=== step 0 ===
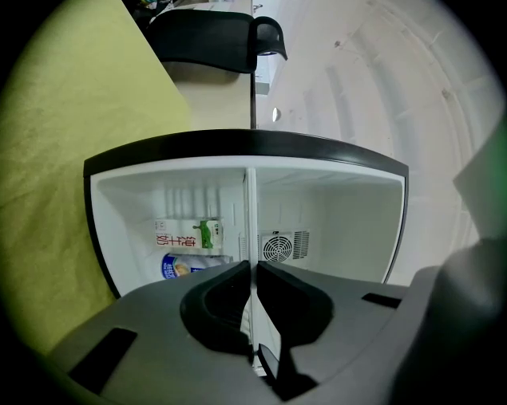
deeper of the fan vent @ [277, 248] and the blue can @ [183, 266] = the fan vent
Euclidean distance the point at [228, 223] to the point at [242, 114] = 45.7 cm
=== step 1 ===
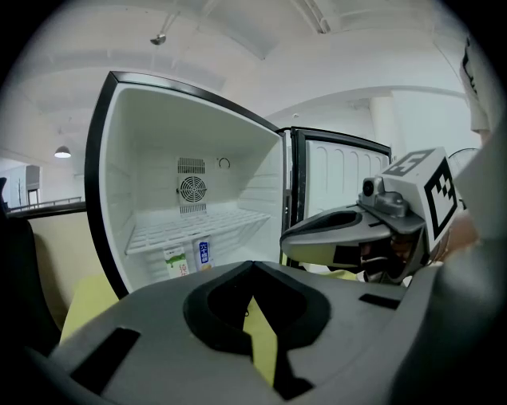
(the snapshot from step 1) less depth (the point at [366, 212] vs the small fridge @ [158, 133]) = the point at [366, 212]
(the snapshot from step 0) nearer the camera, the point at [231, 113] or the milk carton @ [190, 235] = the milk carton @ [190, 235]
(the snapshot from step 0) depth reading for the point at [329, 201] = 30.0 cm
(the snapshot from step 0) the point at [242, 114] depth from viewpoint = 44.6 cm
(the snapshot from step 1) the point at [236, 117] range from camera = 21.0 cm
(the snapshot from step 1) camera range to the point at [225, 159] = 43.4 cm
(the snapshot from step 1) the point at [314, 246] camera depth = 10.1 cm
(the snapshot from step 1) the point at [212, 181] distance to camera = 40.7 cm
